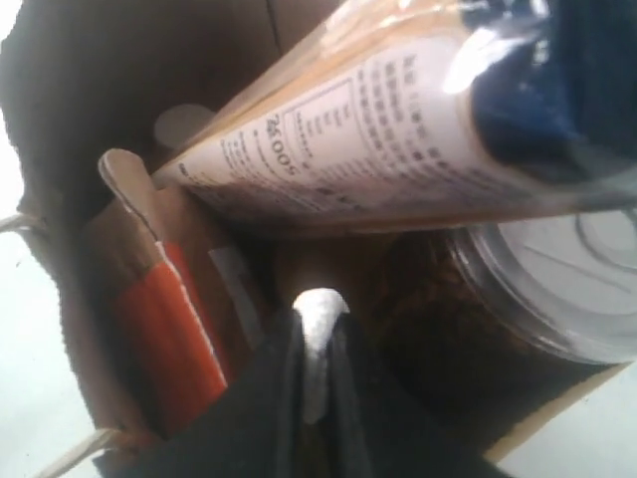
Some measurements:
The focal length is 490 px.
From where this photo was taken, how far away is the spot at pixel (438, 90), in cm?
Depth: 7.5cm.
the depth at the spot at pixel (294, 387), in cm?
It's about 8.5cm away.
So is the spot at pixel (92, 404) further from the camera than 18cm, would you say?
no
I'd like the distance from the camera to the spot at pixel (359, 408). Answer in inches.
The depth is 3.0in.
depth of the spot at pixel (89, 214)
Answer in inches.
Approximately 7.5in.
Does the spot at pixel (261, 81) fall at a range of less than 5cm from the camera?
no
